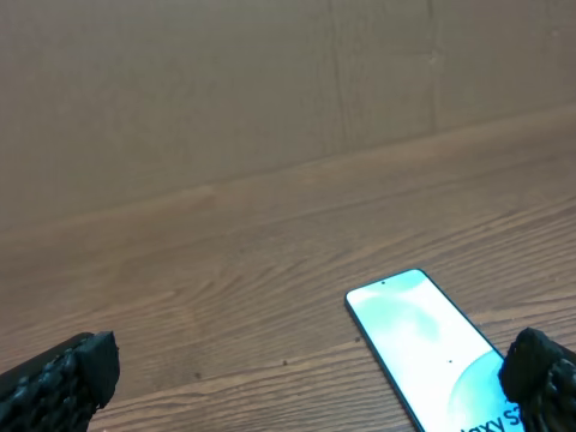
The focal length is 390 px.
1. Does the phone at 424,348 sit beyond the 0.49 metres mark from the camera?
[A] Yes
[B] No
B
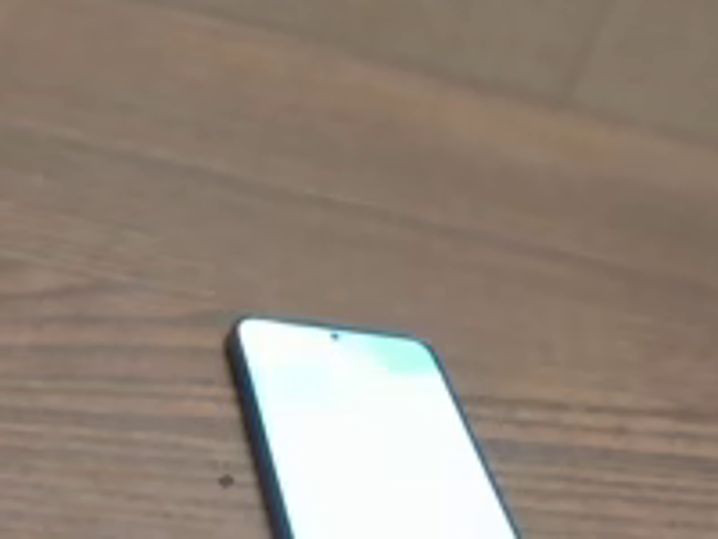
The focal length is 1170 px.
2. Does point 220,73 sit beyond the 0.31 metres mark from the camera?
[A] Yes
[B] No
A
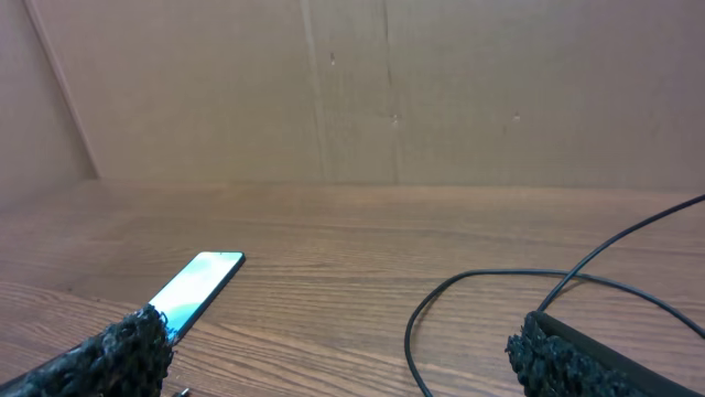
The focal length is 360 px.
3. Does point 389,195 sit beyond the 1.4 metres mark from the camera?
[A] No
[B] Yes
A
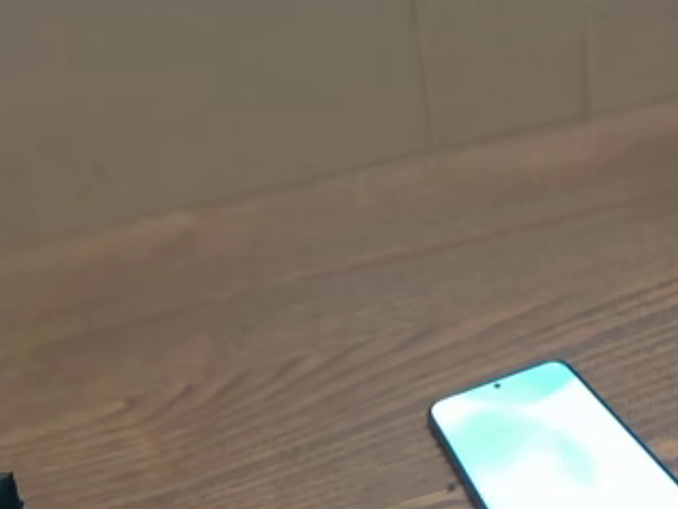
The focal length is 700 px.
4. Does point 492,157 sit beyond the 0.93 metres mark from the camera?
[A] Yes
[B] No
B
